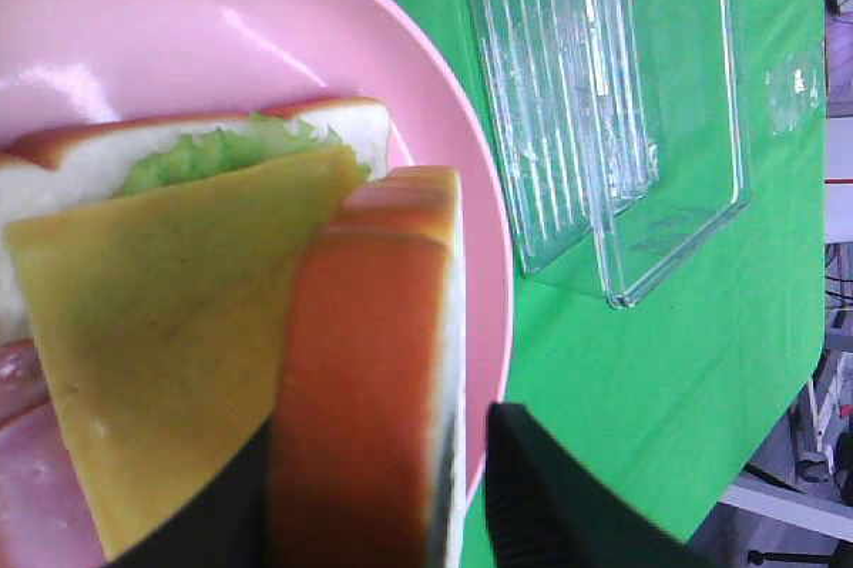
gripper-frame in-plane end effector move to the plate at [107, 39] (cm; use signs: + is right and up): [-7, 6]
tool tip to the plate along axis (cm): 7
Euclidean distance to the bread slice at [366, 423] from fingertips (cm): 5
